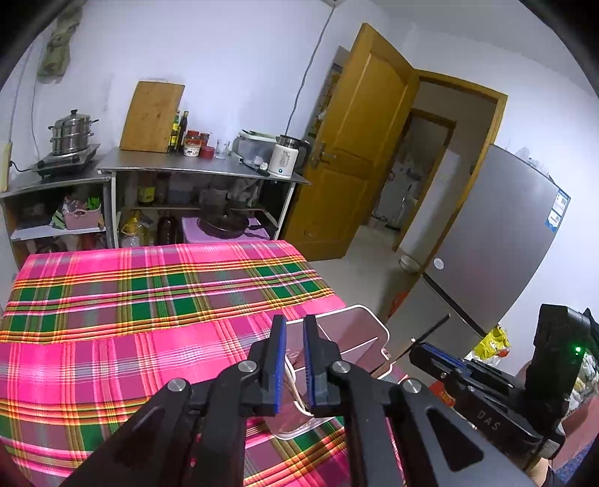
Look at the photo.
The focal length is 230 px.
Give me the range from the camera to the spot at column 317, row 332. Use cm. ~10.4 cm
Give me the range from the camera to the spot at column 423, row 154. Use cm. ~287.9 cm
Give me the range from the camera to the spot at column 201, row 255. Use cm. ~50.3 cm
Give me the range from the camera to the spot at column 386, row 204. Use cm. ~351.8 cm
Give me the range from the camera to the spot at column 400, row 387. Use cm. ~6.5 cm
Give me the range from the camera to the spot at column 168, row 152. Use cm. ~111.9 cm
